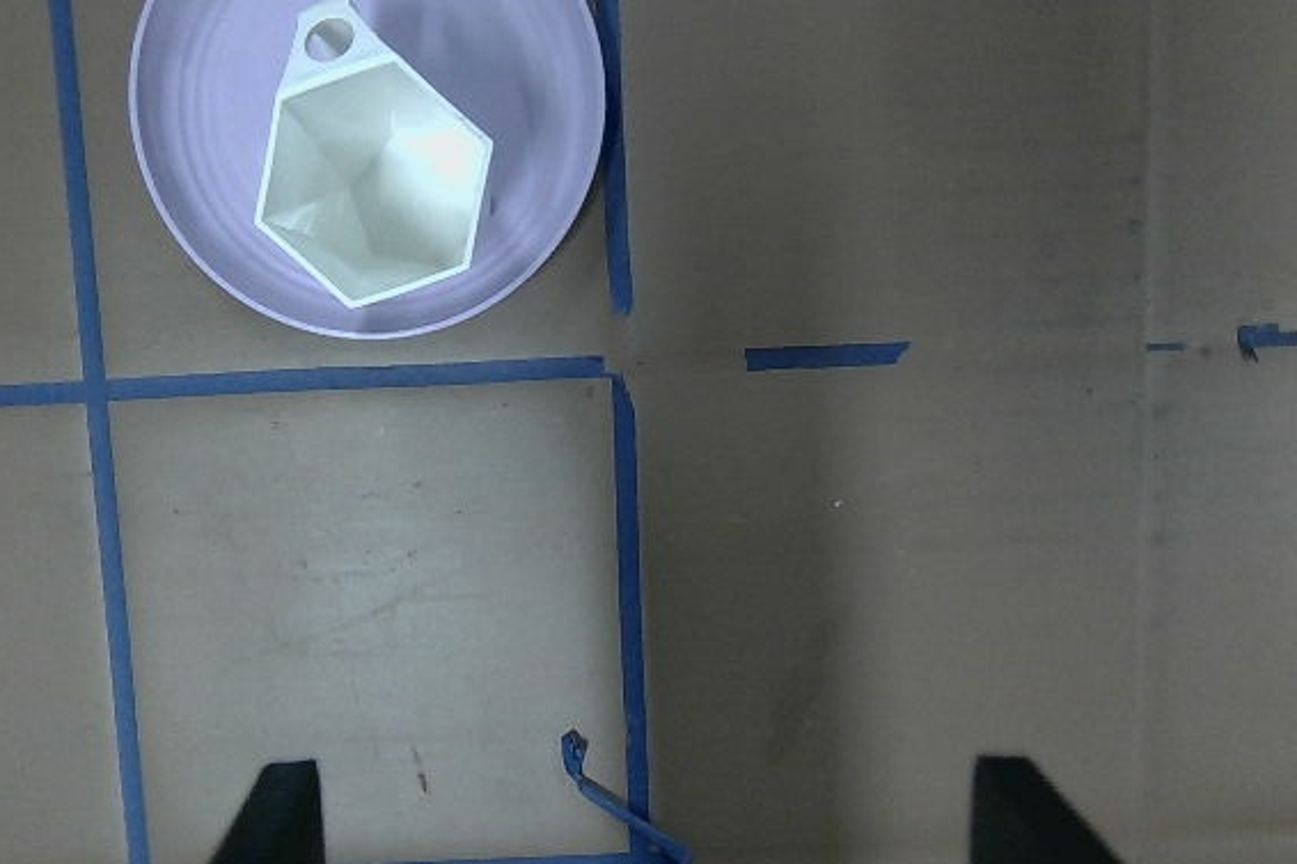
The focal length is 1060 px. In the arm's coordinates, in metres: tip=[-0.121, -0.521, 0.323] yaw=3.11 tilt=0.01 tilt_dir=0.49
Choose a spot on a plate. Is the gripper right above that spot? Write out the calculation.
Plate: pixel (209, 19)
Spot straight below the gripper: (600, 437)
Error right in the picture ≈ -0.166 m
Error up in the picture ≈ 0.185 m
Picture right, in the arm's axes = (cos(yaw), sin(yaw)) = (cos(3.11), sin(3.11)) = (-1.000, 0.032)
Picture up, in the arm's axes = (-sin(yaw), cos(yaw)) = (-0.032, -1.000)
Move = error right × picture right + error up × picture up = -0.166 × (-1.000, 0.032) + 0.185 × (-0.032, -1.000) = (0.160, -0.190) m
New position = tip + move = (-0.121, -0.521) + (0.160, -0.190) = (0.039, -0.711) m
Distance to move = √(0.160² + (-0.190)²) = 0.248 m
Lined up (within 0.02 m)? 0.248 ≥ 0.02, so no
